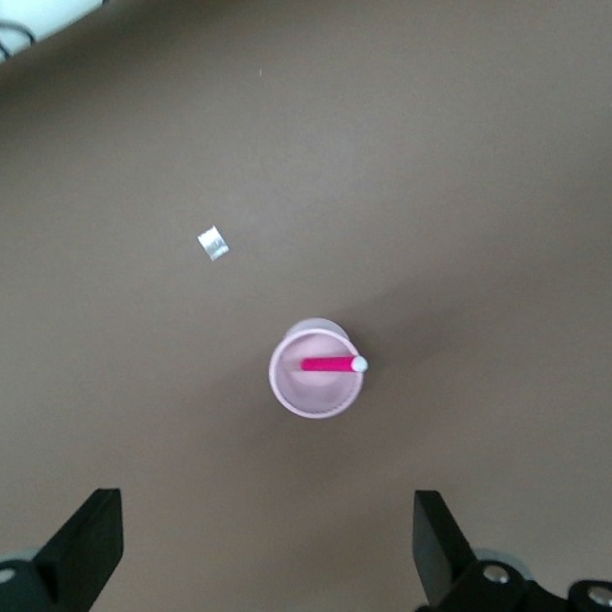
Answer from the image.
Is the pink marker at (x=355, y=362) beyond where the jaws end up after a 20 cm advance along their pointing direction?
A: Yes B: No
A: Yes
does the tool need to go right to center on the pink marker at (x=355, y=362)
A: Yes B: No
A: Yes
